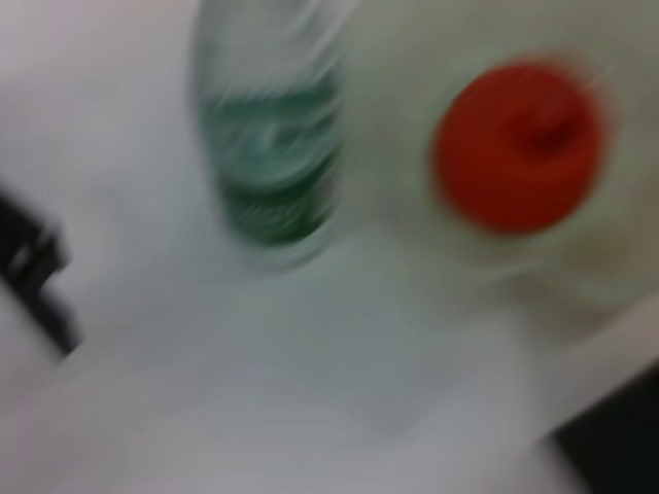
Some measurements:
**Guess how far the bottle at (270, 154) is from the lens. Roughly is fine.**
24 cm

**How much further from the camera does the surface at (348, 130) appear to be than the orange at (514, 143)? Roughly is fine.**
7 cm

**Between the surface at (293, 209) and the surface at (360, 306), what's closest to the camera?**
The surface at (293, 209)

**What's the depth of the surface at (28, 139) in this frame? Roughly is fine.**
35 cm

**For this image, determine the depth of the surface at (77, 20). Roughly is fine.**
39 cm

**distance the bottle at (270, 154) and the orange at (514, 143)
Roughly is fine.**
12 cm

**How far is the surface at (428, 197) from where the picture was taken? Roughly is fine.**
34 cm

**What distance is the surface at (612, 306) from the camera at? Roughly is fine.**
32 cm

